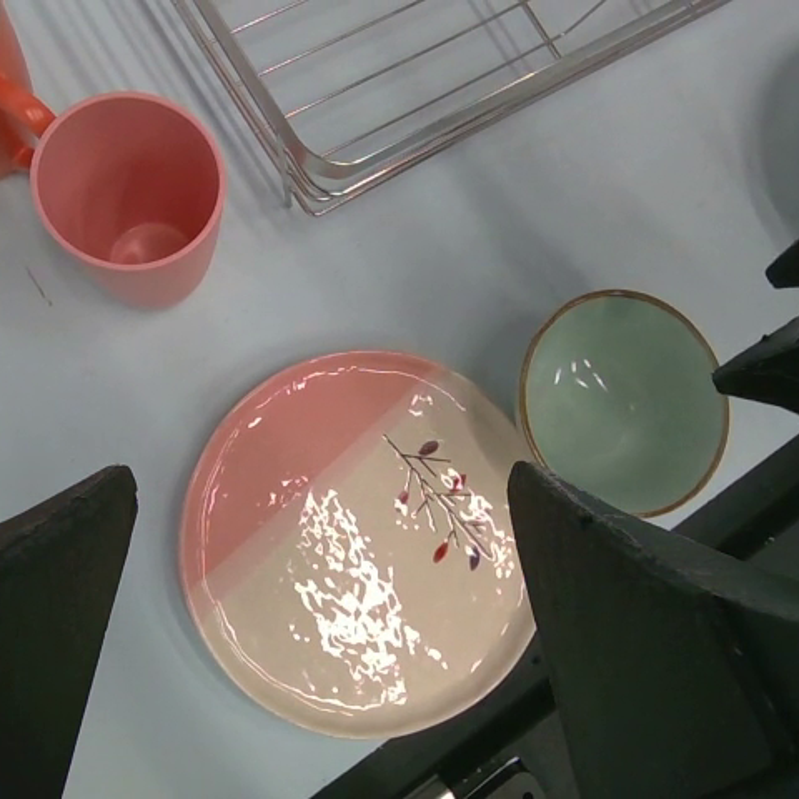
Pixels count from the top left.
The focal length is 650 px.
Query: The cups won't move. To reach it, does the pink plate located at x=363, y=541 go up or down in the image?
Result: Up
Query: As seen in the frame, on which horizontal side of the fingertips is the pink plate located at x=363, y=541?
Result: Right
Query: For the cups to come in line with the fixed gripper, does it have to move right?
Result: Yes
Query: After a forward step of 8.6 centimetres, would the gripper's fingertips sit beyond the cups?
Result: No
